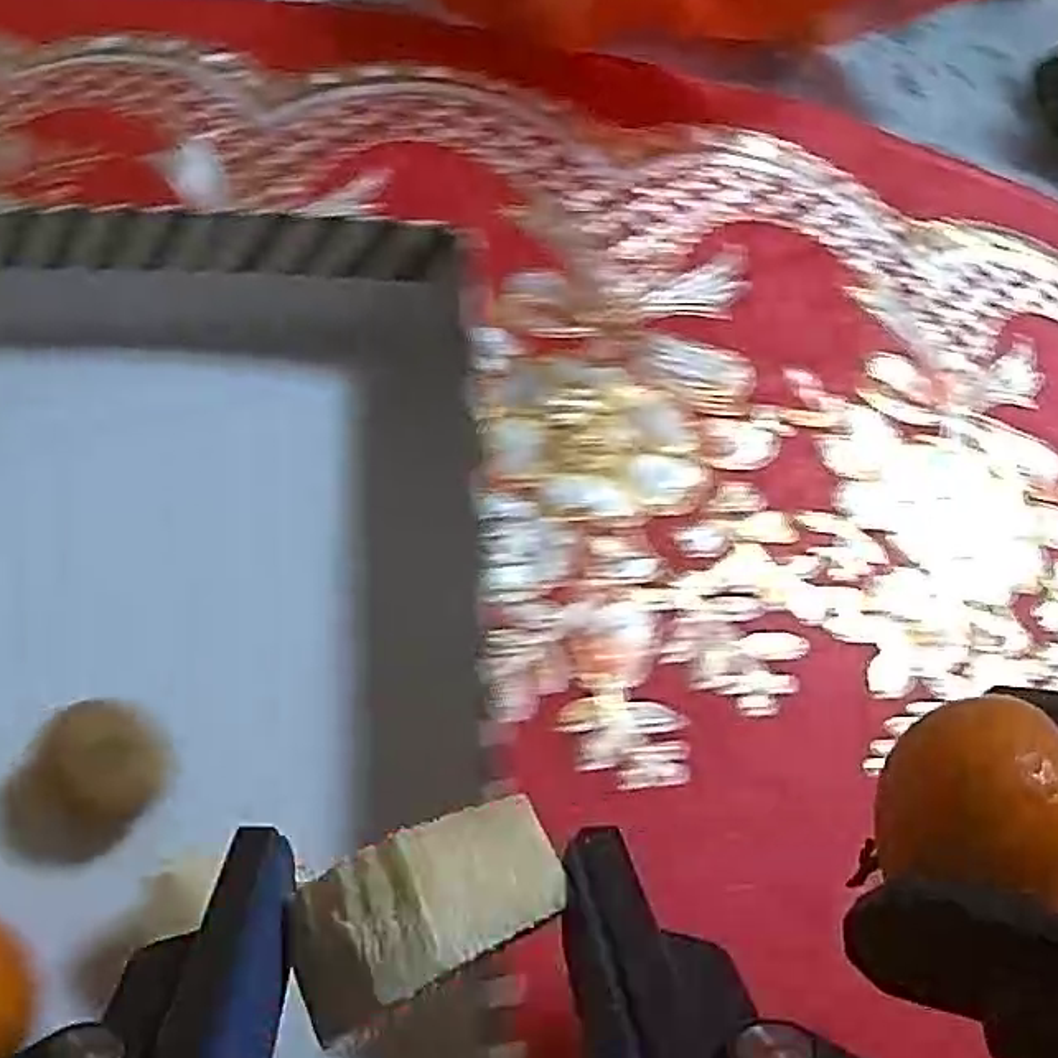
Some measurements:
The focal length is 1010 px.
Up or down in the image: which way must the tray @ (x=43, y=276) move to reach the pale fruit chunk @ (x=437, y=915)? -> down
Which side of the tray @ (x=43, y=276) is the pale fruit chunk @ (x=437, y=915) on in the image, left or right? -> right
depth check: moving the tray @ (x=43, y=276) to the pale fruit chunk @ (x=437, y=915), does it go closer to the camera or farther from it? -> closer
Does the pale fruit chunk @ (x=437, y=915) measure less than 40 millimetres in width? -> yes
